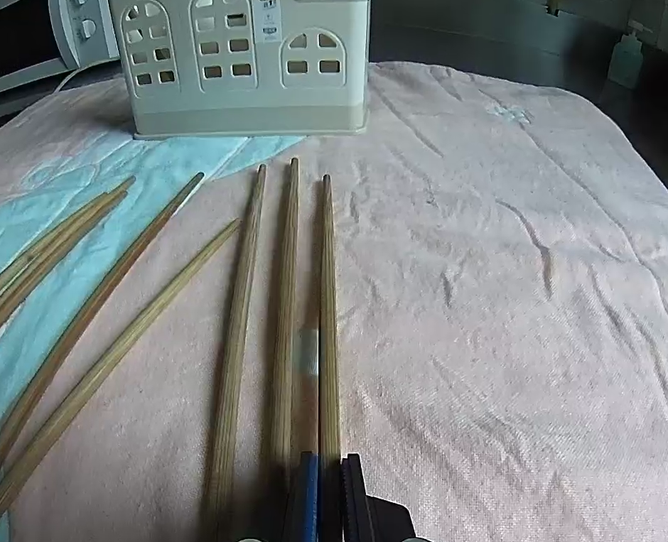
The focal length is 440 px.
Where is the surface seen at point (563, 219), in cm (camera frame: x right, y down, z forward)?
(13.7, -3.6, 23.7)

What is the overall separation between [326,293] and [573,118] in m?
0.381

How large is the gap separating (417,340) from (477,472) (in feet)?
0.190

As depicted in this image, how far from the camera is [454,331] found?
0.170 m

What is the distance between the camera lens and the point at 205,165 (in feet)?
0.925

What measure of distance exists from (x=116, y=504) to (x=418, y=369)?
116mm

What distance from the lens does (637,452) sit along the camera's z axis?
125 millimetres

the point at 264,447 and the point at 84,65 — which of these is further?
the point at 84,65

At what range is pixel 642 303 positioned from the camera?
0.608ft

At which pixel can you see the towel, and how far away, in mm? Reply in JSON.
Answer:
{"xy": [574, 336], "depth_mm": 168}

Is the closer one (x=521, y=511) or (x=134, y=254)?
(x=521, y=511)

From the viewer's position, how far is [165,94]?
307 mm

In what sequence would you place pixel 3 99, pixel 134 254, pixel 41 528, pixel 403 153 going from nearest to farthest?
pixel 41 528 < pixel 134 254 < pixel 403 153 < pixel 3 99

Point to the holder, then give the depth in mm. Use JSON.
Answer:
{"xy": [247, 45], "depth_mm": 276}

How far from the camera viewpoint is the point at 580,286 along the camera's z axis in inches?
7.57

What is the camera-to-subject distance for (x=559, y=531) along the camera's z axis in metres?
0.106

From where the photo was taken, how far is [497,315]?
176 mm

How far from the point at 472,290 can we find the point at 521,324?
0.089ft

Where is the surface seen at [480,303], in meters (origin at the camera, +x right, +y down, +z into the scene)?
(0.063, 0.013, 0.182)
